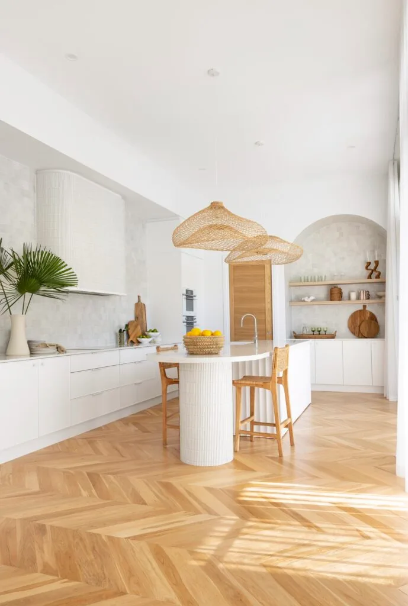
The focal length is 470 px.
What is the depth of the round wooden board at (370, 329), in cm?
742.6
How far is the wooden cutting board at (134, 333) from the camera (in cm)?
656.2
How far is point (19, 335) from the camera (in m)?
4.293
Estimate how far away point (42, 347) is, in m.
4.574
